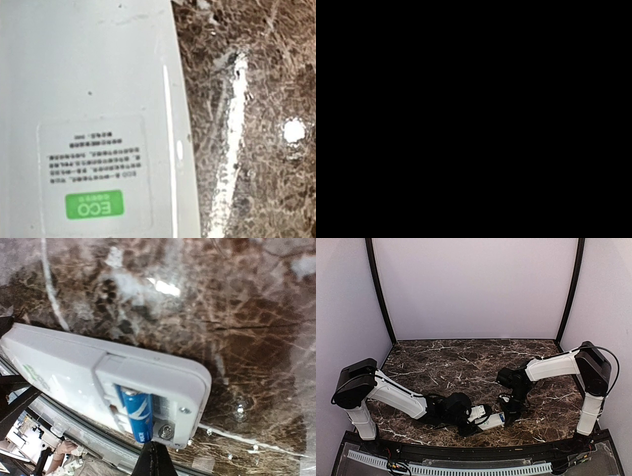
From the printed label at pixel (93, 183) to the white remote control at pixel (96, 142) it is 0.011 metres.
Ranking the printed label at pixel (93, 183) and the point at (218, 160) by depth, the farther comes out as the point at (218, 160).
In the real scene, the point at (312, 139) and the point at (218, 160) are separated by 0.037 metres, point to point.
